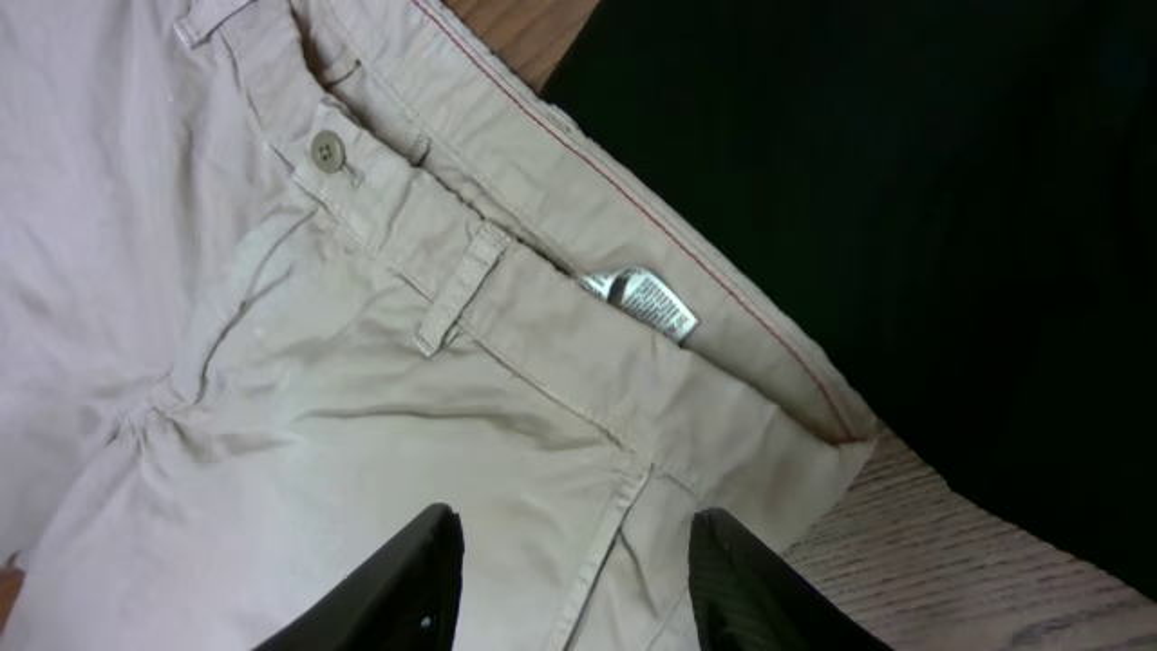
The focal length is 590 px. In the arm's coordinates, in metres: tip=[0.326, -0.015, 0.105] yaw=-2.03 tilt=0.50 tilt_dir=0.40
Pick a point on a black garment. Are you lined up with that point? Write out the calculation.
Black garment: at (897, 145)
Spot straight below the gripper: (695, 399)
Gap right in the image ≈ 0.053 m
Gap up in the image ≈ 0.075 m
Image right, in the arm's axes = (cos(yaw), sin(yaw)) = (cos(-2.03), sin(-2.03)) = (-0.443, -0.896)
Image up, in the arm's axes = (-sin(yaw), cos(yaw)) = (0.896, -0.443)
Move = gap right * image right + gap up * image up = 0.053 * (-0.443, -0.896) + 0.075 * (0.896, -0.443) = (0.044, -0.081) m
Goal = tip + move = (0.326, -0.015) + (0.044, -0.081) = (0.370, -0.096) m
Distance to move = sqrt(0.044^2 + (-0.081)^2) = 0.092 m
Lined up (within 0.02 m)? 0.092 >= 0.02, so no
